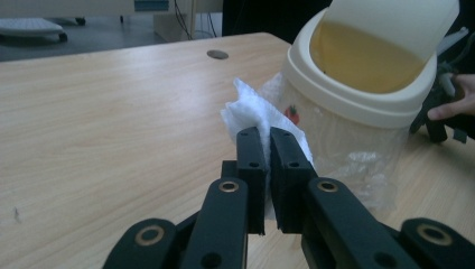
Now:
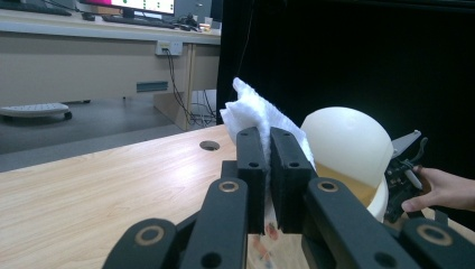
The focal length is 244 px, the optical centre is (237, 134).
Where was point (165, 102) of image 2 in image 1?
[166, 26]
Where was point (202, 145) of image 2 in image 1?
[209, 53]
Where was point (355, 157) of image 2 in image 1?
[408, 18]
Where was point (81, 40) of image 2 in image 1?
out of view
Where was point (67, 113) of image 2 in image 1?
[62, 35]
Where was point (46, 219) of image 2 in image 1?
[44, 109]
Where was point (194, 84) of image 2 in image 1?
[198, 4]
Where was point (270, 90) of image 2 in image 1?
[282, 13]
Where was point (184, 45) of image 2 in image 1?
out of view
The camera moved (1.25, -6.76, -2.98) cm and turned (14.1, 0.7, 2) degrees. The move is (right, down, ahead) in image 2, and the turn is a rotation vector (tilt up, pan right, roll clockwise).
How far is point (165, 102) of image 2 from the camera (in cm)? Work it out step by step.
Same point in image 1: (166, 26)
Lens distortion: small
Corrected for the turn = (166, 26) rotated by (-14.1, -0.7, -2) degrees = (165, 94)
Parallax in y = 94 - 102 = -8 px, too small to triangulate
Depth ≈ 214.4 cm
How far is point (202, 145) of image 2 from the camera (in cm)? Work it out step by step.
Same point in image 1: (209, 53)
Lens distortion: small
Corrected for the turn = (209, 53) rotated by (-14.1, -0.7, -2) degrees = (206, 117)
Parallax in y = 117 - 145 = -28 px
Pixels from centre = 117 - 134 = -17 px
Depth = (focal length · move down - pixels from centre · move ahead) / parallax = (244 · (-6.76) - (-17) · (-2.98)) / (-28) = (-1649.44 - 50.66) / (-28) = -1700.1 / (-28) = 60.7 cm
